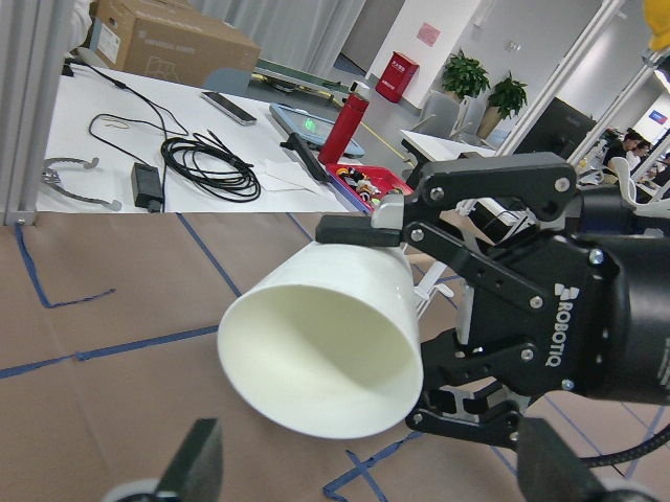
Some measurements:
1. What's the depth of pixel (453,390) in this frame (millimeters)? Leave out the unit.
271
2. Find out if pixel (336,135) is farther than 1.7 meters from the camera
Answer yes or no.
no
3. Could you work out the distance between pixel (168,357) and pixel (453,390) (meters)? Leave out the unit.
0.381
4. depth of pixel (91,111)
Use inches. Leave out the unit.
39.4
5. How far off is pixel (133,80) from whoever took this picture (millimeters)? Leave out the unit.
1205
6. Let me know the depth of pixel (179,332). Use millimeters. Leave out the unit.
583
